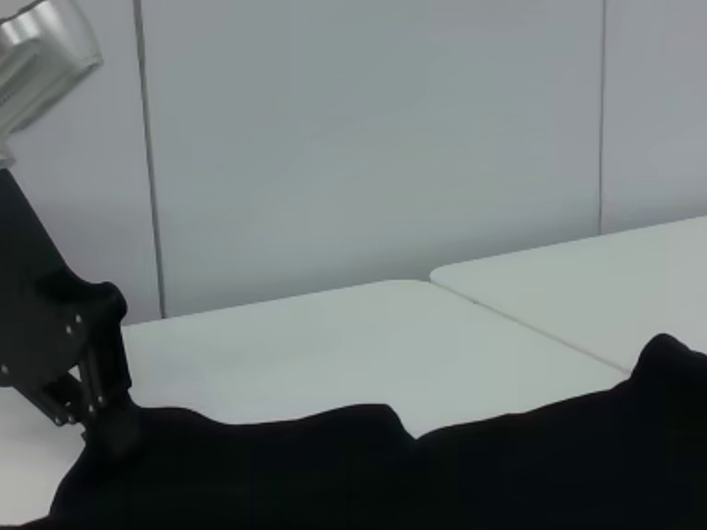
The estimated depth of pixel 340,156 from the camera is 86.1 centimeters.
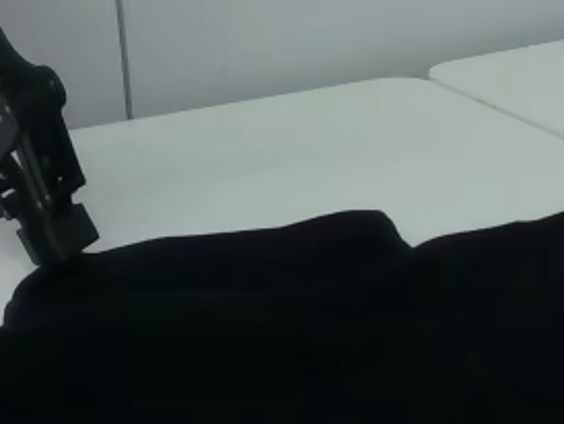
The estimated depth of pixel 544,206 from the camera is 61.7 centimeters.
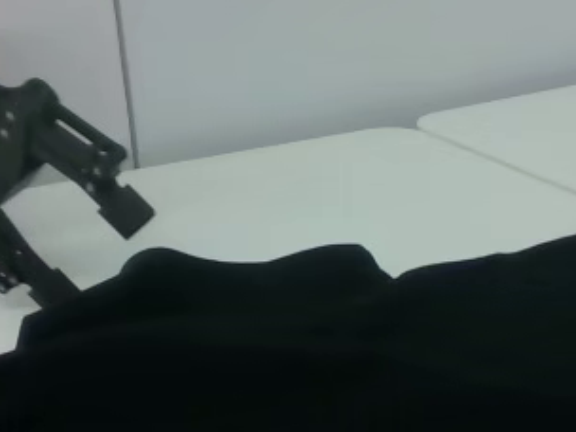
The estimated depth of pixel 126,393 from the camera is 43.8 centimeters.
